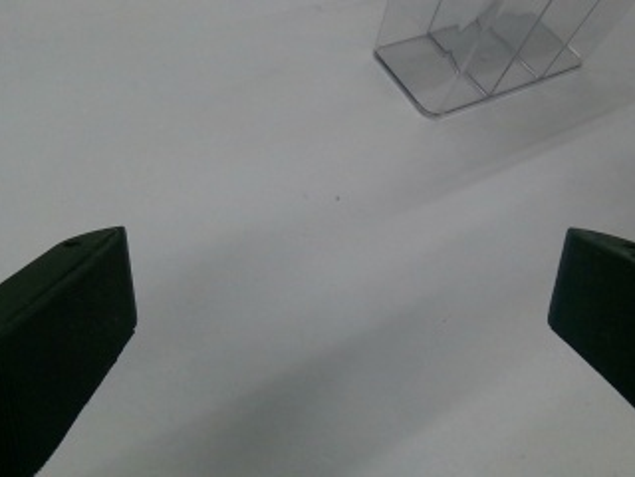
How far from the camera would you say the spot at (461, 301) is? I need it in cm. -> Somewhere near 18.1 cm.
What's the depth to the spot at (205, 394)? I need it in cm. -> It's 15.0 cm away.
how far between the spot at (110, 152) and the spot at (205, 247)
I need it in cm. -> Estimated: 6.6 cm.
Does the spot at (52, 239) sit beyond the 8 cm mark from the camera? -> Yes
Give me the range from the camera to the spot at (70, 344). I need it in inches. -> It's about 2.8 in away.
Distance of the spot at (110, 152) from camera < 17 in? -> Yes
